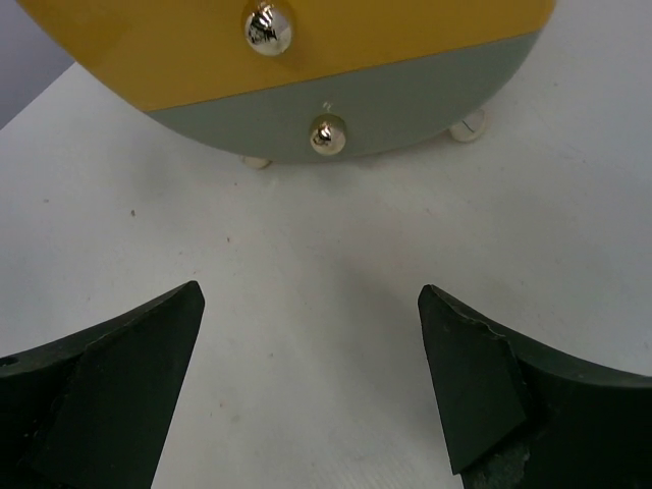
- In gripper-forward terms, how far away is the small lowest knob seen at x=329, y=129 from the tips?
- 11.3 centimeters
